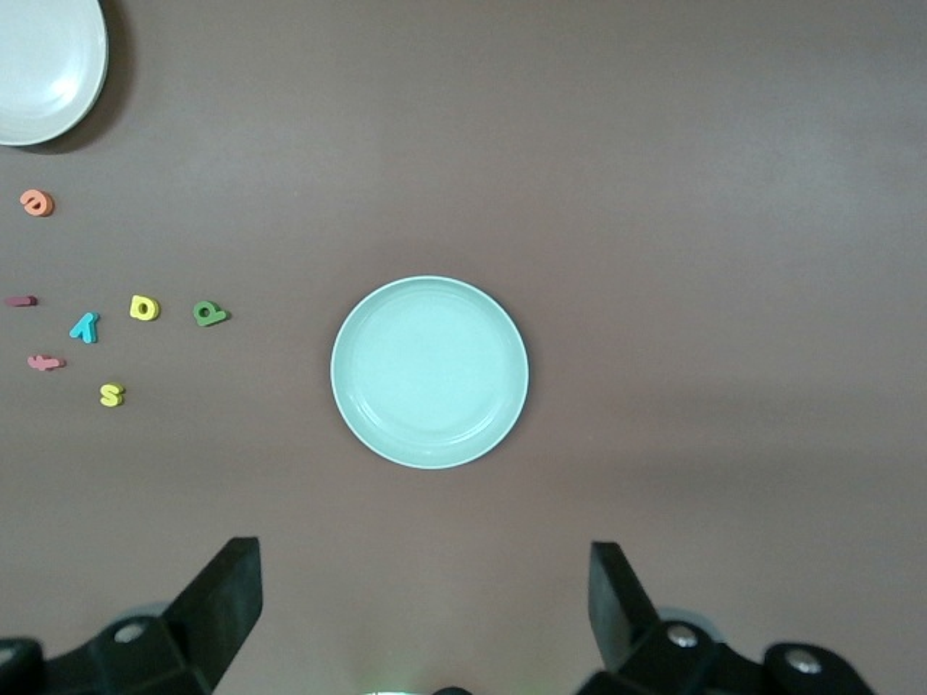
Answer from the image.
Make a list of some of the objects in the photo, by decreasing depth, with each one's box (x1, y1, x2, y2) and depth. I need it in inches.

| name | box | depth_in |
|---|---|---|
| yellow letter | [100, 382, 125, 408] | 23.6 |
| yellow letter | [130, 295, 159, 321] | 23.2 |
| blue letter | [70, 313, 100, 345] | 23.1 |
| turquoise plate | [332, 277, 529, 469] | 23.0 |
| white plate | [0, 0, 107, 146] | 21.2 |

